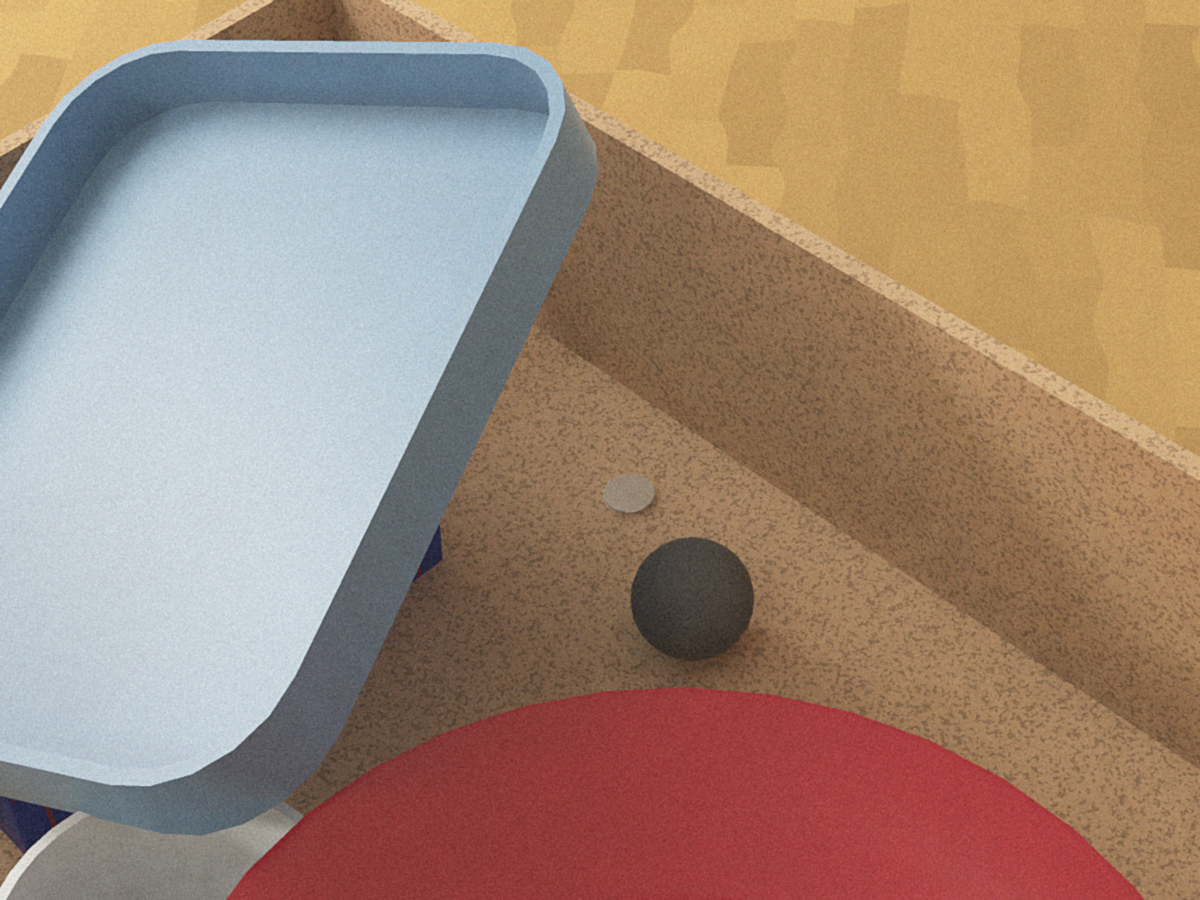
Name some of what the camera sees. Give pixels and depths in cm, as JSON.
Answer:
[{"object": "tray", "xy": [250, 394], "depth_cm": 65.9}, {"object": "coin", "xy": [629, 494], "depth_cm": 78.7}]

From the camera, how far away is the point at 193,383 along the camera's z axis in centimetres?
67.1

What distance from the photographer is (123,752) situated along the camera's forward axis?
596 millimetres

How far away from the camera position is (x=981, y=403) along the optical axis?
2.207 feet

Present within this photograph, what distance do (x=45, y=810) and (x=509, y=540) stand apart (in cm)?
18.3

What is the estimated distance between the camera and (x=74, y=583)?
640 millimetres

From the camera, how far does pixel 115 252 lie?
72.2 centimetres

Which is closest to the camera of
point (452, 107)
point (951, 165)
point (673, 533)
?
point (452, 107)

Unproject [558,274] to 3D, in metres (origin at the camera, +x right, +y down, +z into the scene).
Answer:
(-0.015, -0.063, 0.818)

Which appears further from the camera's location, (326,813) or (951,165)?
(951,165)

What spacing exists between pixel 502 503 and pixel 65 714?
0.217 meters

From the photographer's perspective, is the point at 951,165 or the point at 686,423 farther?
the point at 951,165

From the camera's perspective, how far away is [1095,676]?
707 millimetres

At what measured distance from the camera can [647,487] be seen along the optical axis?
788mm

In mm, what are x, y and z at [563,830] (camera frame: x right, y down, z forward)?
(-9, 98, 585)

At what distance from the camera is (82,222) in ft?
2.418

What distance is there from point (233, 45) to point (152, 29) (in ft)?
0.999

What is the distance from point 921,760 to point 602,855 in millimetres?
87
